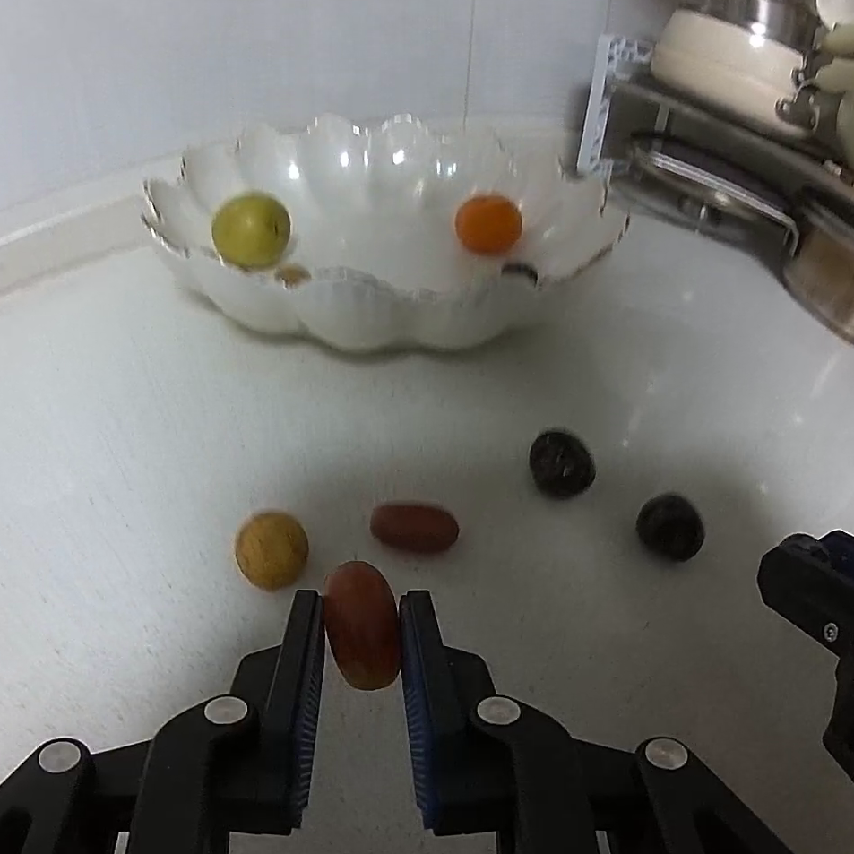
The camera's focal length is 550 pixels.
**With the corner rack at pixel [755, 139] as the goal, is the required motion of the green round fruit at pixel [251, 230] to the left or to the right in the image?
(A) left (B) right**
B

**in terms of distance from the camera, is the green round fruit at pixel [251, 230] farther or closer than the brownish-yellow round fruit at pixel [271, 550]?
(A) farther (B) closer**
A

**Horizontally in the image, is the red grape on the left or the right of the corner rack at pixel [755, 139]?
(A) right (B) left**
B

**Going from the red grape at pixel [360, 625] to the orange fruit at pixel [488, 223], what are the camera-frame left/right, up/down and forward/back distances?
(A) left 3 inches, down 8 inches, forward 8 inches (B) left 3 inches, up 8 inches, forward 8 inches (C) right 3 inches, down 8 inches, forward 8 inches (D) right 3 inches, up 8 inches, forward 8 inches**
D

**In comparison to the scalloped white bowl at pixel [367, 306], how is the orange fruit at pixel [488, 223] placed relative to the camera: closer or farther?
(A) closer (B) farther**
B

